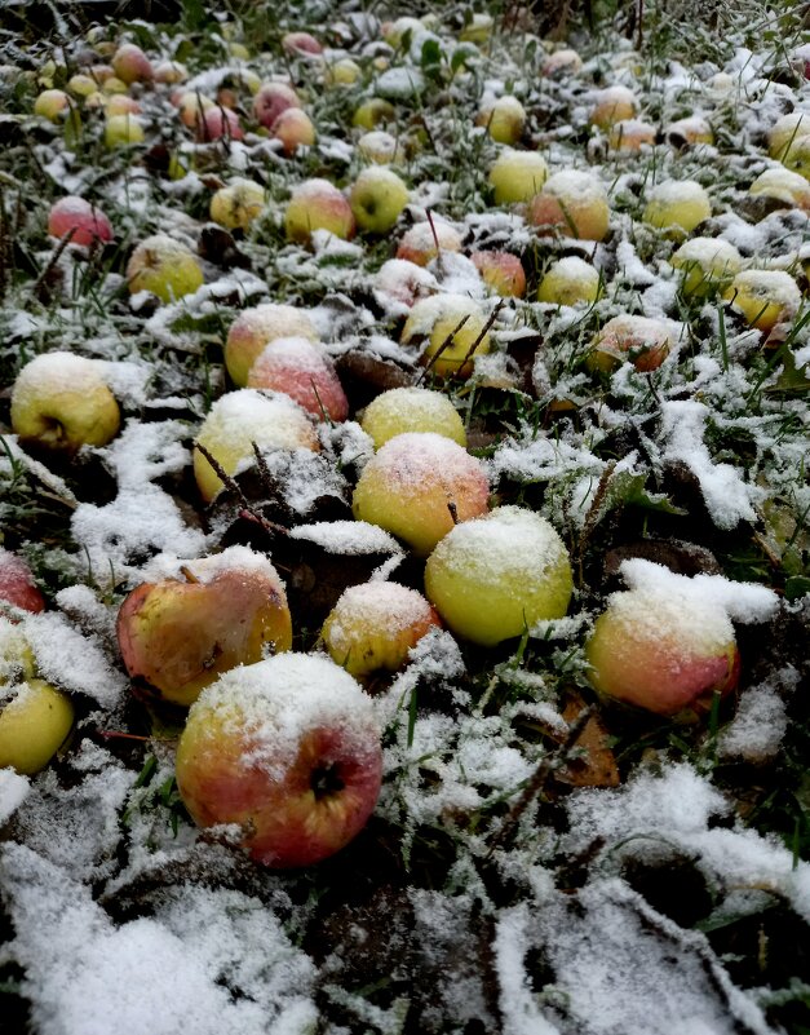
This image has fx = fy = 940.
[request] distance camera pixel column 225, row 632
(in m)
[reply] 0.367 m
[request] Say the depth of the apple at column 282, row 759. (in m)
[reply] 0.321 m
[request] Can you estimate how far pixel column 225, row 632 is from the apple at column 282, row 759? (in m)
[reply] 0.066 m
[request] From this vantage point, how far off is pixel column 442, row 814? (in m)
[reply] 0.353 m
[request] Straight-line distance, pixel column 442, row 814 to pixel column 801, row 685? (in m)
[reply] 0.155 m
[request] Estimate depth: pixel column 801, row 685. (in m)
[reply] 0.377 m
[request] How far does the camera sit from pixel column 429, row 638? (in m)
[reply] 0.390 m
